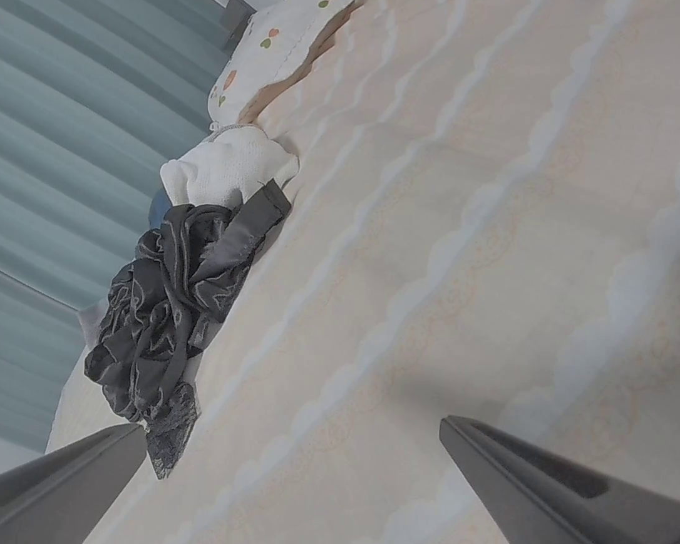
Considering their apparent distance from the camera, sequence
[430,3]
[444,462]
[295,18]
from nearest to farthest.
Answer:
[444,462] < [430,3] < [295,18]

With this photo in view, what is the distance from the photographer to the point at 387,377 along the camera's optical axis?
0.148m

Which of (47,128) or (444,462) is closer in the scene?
(444,462)

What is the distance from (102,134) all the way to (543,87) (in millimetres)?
1589

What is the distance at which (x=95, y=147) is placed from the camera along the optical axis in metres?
1.131

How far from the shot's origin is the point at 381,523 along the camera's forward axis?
112 millimetres

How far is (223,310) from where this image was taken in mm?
293

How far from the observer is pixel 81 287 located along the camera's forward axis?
4.510 feet

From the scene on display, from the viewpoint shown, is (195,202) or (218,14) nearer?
(195,202)

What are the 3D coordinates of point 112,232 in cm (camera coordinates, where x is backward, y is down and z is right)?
(-133.8, -19.4, -110.8)

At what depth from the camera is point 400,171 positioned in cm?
21.2

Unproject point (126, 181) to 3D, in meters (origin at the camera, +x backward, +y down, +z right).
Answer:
(-1.264, -0.426, -0.977)

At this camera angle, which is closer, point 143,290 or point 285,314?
point 285,314

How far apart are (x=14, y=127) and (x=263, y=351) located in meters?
1.666

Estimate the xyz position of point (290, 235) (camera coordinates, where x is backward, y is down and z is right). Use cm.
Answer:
(-27.6, -3.1, -4.2)

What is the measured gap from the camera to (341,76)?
37.2cm

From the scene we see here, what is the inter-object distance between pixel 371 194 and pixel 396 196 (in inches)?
0.96

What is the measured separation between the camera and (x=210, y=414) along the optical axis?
236 mm

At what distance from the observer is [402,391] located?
0.455 feet

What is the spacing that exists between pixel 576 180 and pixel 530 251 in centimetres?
3.8

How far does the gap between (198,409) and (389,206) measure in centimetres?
22.7

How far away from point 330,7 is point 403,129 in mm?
433

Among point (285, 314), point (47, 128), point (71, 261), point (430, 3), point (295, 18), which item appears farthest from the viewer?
point (71, 261)
